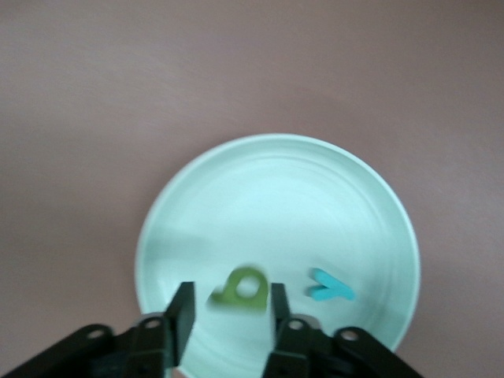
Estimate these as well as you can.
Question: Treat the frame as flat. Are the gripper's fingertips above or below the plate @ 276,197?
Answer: Below

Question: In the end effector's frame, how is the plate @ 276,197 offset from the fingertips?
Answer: Right 28 mm / up 46 mm / forward 75 mm

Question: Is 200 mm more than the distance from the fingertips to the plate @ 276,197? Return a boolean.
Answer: True

